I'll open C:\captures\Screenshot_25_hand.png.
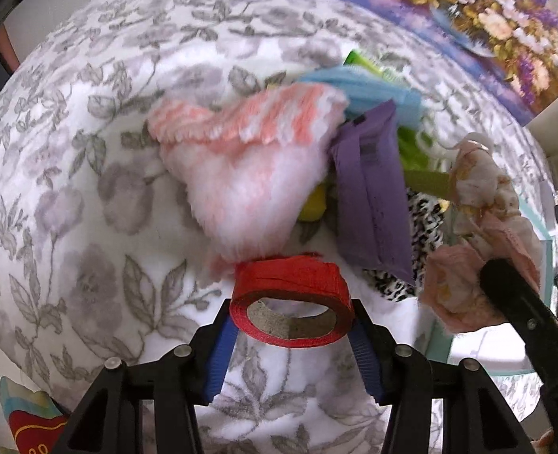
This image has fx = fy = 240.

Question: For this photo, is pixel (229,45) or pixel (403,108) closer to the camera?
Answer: pixel (403,108)

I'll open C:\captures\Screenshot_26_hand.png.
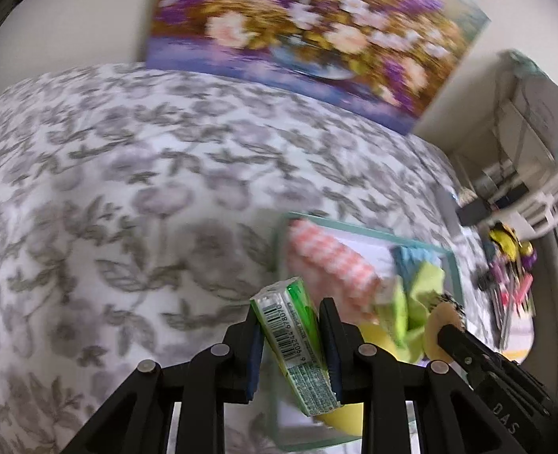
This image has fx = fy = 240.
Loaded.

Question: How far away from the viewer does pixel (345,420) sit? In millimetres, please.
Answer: ~148 mm

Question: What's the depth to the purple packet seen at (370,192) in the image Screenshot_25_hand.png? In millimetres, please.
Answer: ~124 mm

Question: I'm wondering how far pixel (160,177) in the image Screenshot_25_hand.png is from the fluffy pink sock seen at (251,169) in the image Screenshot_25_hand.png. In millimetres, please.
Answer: ~98 mm

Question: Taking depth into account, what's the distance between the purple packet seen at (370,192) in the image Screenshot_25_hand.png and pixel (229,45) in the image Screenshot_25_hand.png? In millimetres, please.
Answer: ~217 mm

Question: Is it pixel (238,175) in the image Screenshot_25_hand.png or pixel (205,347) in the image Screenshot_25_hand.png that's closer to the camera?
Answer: pixel (205,347) in the image Screenshot_25_hand.png

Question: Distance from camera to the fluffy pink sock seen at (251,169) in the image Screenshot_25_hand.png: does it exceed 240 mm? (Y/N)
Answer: N

